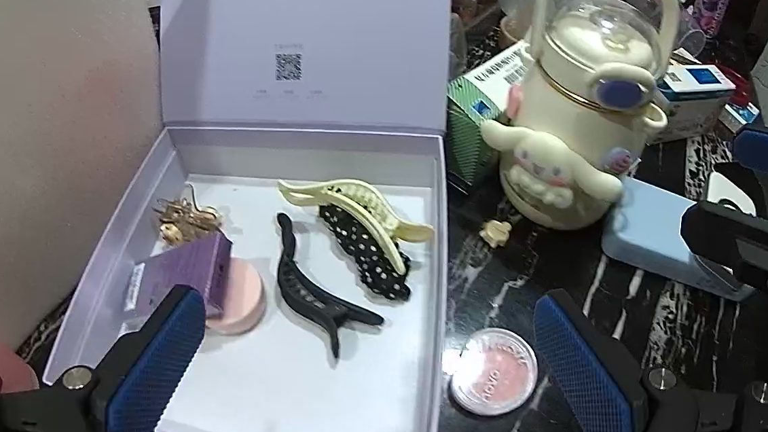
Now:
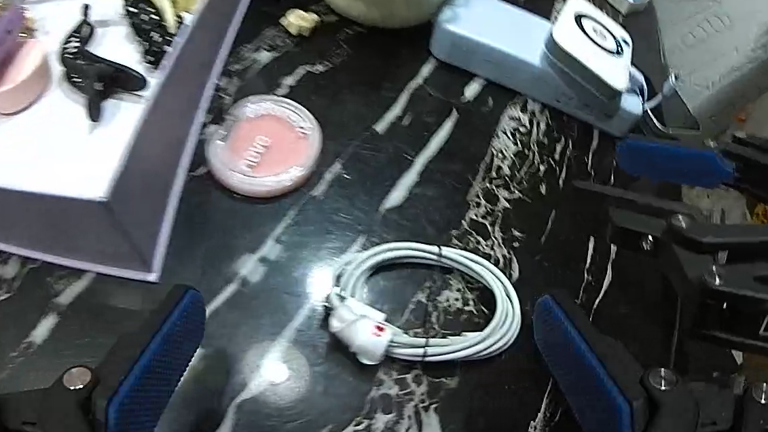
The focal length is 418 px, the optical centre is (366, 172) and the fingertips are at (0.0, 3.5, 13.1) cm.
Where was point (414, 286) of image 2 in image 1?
out of view
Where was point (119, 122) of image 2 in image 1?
[363, 356]
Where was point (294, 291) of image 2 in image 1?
out of view
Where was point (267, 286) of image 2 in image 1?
out of view
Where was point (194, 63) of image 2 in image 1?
[433, 310]
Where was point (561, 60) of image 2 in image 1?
[704, 261]
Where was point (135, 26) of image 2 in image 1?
[342, 242]
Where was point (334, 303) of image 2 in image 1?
out of view
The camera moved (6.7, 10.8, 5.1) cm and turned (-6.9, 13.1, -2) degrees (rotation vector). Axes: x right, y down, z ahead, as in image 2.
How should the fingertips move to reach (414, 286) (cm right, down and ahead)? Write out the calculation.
Same point in image 1: out of view, so can't triangulate
Depth ≈ 17.1 cm
Right of the camera ≈ 2.1 cm
Down from the camera ≈ 4.9 cm
Offset = (right, down, depth) − fingertips = (2.1, 4.9, 17.1) − (0.0, 3.5, 13.1) = (2.1, 1.4, 4.0) cm
Between the fingers? no
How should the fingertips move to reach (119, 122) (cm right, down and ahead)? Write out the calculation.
Same point in image 1: (363, 356)
Lens distortion: too large to triangulate
Depth ≈ 19.3 cm
Right of the camera ≈ -13.1 cm
Down from the camera ≈ -2.6 cm
Offset = (right, down, depth) − fingertips = (-13.1, -2.6, 19.3) − (0.0, 3.5, 13.1) = (-13.1, -6.1, 6.2) cm
Between the fingers? no
